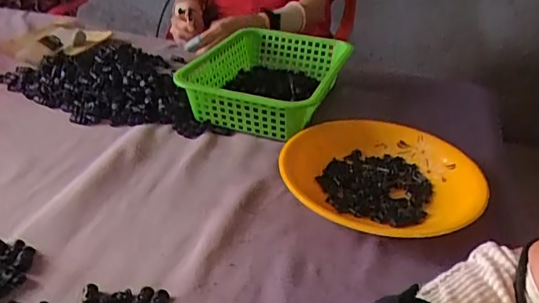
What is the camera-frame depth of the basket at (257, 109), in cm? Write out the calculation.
Edges: (174, 73), (321, 102)
Actual size across the view ≈ 24.9 cm
Size in the image = sqrt((321 - 174)^2 + (102 - 73)^2) = 150 px
Focal length ≈ 470 px
Distance = focal length * actual size / size in the image = 470 * 24.9 / 150 = 78.0 cm
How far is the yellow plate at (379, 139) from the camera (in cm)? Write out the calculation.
Edges: (278, 155), (489, 202)
Actual size across the view ≈ 26.7 cm
Size in the image = sqrt((489 - 278)^2 + (202 - 155)^2) = 216 px
Distance = focal length * actual size / size in the image = 470 * 26.7 / 216 = 58.1 cm
